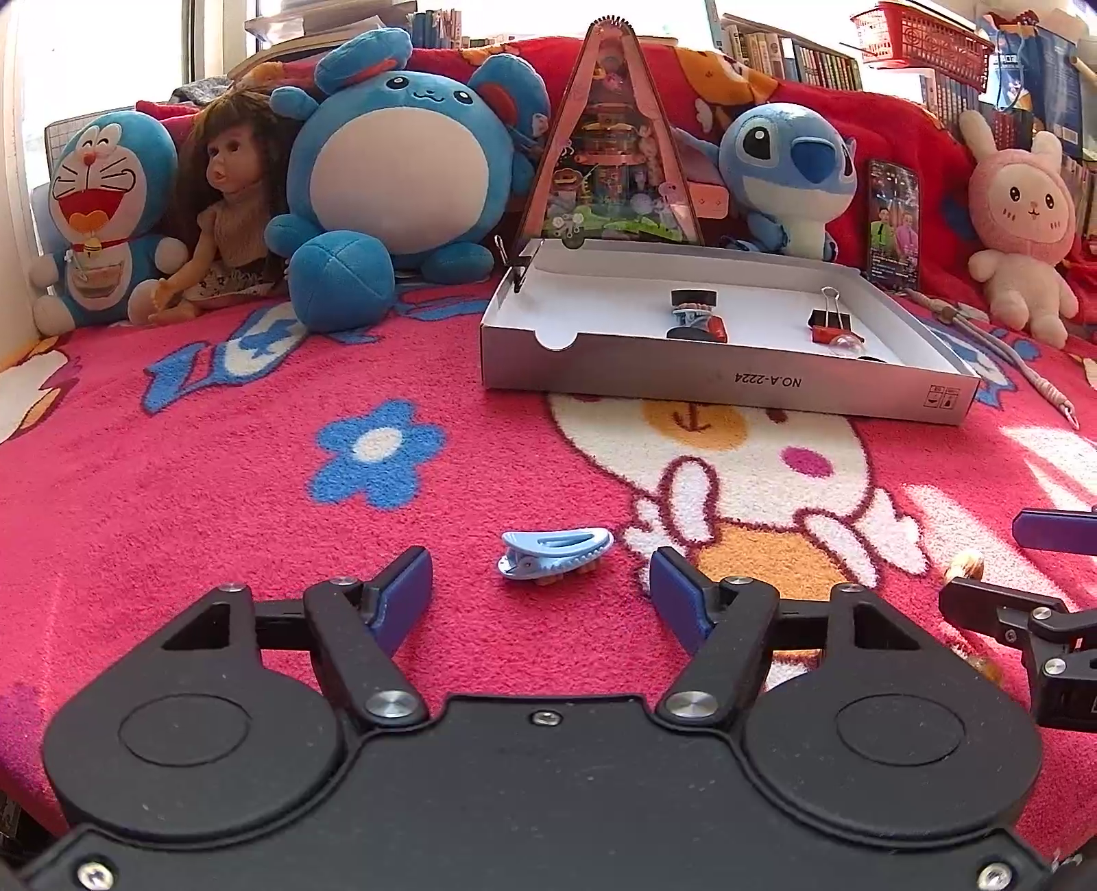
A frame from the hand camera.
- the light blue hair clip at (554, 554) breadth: 15 millimeters
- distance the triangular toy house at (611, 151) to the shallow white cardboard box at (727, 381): 277 millimeters
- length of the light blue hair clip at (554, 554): 35 millimeters
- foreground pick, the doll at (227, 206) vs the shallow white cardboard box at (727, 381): The shallow white cardboard box
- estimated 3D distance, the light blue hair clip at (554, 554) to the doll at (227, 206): 460 millimeters
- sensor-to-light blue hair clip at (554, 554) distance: 158 millimeters
